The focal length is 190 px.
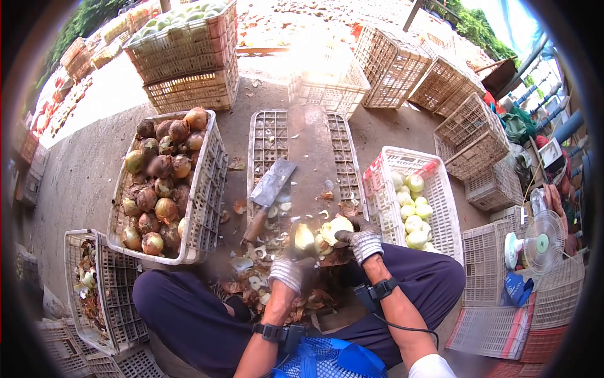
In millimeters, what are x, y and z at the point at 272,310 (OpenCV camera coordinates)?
(-56, 219, 337)

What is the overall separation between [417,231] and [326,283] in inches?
16.50

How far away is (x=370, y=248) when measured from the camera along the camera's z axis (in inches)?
15.02

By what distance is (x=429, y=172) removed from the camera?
30.09 inches

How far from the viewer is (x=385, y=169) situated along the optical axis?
2.070 ft

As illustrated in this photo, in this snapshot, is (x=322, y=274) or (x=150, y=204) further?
(x=322, y=274)

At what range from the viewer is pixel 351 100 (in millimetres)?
834

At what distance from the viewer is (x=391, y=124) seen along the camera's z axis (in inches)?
43.20

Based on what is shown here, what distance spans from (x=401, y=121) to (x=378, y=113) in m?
0.193

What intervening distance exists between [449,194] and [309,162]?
0.622 m

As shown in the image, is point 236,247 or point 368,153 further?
point 368,153

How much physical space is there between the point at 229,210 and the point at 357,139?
29.83 inches

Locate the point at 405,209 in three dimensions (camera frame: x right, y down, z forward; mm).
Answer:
(439, 45, 732)

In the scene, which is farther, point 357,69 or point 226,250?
point 357,69

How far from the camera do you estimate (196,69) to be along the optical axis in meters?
0.649

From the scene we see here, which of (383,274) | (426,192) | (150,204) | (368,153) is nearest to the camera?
(383,274)

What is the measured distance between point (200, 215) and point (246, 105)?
704 millimetres

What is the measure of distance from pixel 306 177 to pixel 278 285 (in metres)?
0.301

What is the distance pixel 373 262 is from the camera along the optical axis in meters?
0.374

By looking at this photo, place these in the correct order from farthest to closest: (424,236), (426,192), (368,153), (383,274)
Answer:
(368,153)
(426,192)
(424,236)
(383,274)

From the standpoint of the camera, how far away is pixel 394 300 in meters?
0.329

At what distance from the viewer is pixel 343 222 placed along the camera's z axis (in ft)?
1.492

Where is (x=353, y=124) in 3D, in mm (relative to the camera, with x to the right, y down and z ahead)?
(305, -437, 1043)
